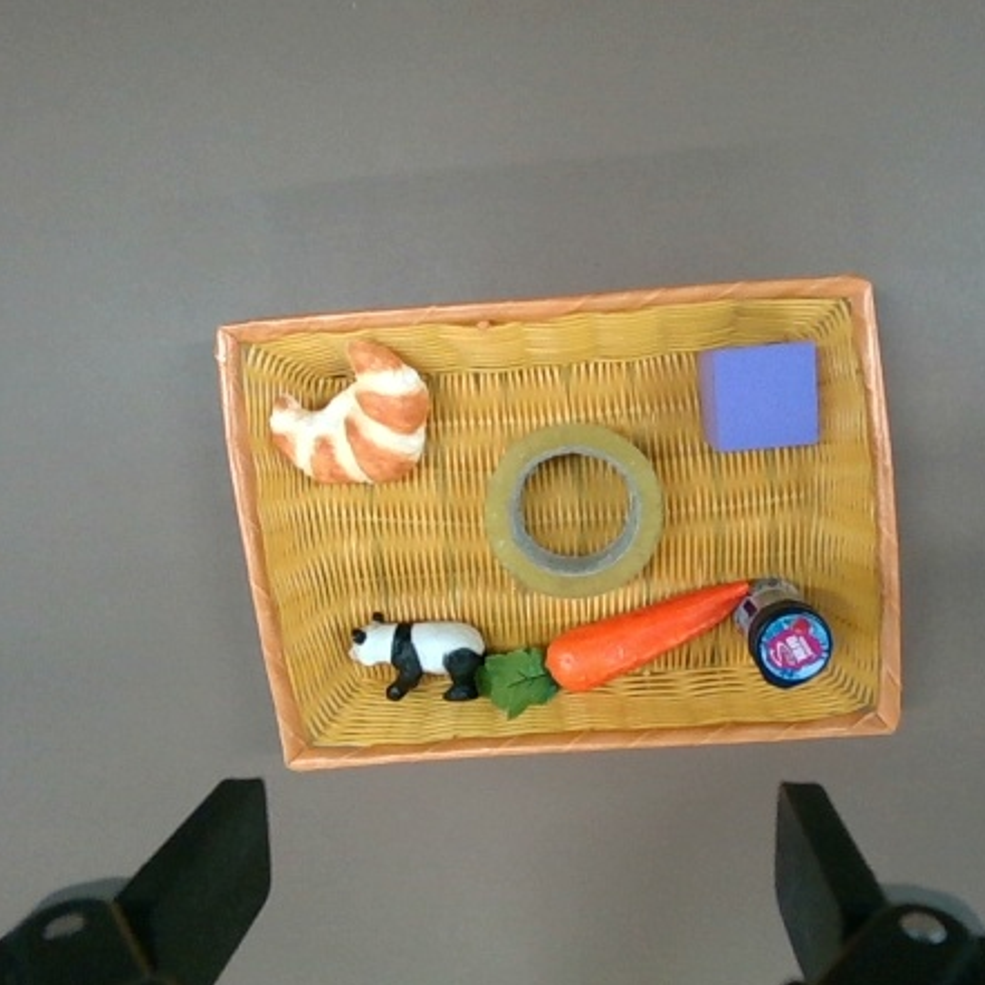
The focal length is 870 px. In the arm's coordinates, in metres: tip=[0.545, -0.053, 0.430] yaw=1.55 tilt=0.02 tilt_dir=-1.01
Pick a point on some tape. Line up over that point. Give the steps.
Tape: pixel (552, 575)
Going straight down, the gripper lands at: (574, 535)
Error right in the picture ~ -0.014 m
Error up in the picture ~ -0.019 m
Picture right, in the arm's axes = (cos(yaw), sin(yaw)) = (cos(1.55), sin(1.55)) = (0.021, 1.000)
Picture up, in the arm's axes = (-sin(yaw), cos(yaw)) = (-1.000, 0.021)
Move = error right * picture right + error up * picture up = -0.014 * (0.021, 1.000) + (-0.019) * (-1.000, 0.021) = (0.019, -0.014) m
New position = tip + move = (0.545, -0.053) + (0.019, -0.014) = (0.564, -0.067) m
Length of the move = sqrt(0.019**2 + (-0.014)**2) = 0.024 m
Lined up before moving (within 0.02 m)? 0.024 >= 0.02, so no
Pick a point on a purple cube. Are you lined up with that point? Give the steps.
Purple cube: pixel (756, 387)
Going straight down, the gripper lands at: (574, 535)
Error right in the picture ~ 0.112 m
Error up in the picture ~ 0.095 m
Picture right, in the arm's axes = (cos(yaw), sin(yaw)) = (cos(1.55), sin(1.55)) = (0.021, 1.000)
Picture up, in the arm's axes = (-sin(yaw), cos(yaw)) = (-1.000, 0.021)
Move = error right * picture right + error up * picture up = 0.112 * (0.021, 1.000) + 0.095 * (-1.000, 0.021) = (-0.093, 0.114) m
New position = tip + move = (0.545, -0.053) + (-0.093, 0.114) = (0.452, 0.061) m
Length of the move = sqrt((-0.093)**2 + 0.114**2) = 0.147 m
Lined up (within 0.02 m)? 0.147 >= 0.02, so no
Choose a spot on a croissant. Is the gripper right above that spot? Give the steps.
Croissant: pixel (369, 432)
Going straight down, the gripper lands at: (574, 535)
Error right in the picture ~ -0.125 m
Error up in the picture ~ 0.073 m
Picture right, in the arm's axes = (cos(yaw), sin(yaw)) = (cos(1.55), sin(1.55)) = (0.021, 1.000)
Picture up, in the arm's axes = (-sin(yaw), cos(yaw)) = (-1.000, 0.021)
Move = error right * picture right + error up * picture up = -0.125 * (0.021, 1.000) + 0.073 * (-1.000, 0.021) = (-0.076, -0.123) m
New position = tip + move = (0.545, -0.053) + (-0.076, -0.123) = (0.469, -0.176) m
Length of the move = sqrt((-0.076)**2 + (-0.123)**2) = 0.145 m
Lined up (within 0.02 m)? 0.145 >= 0.02, so no
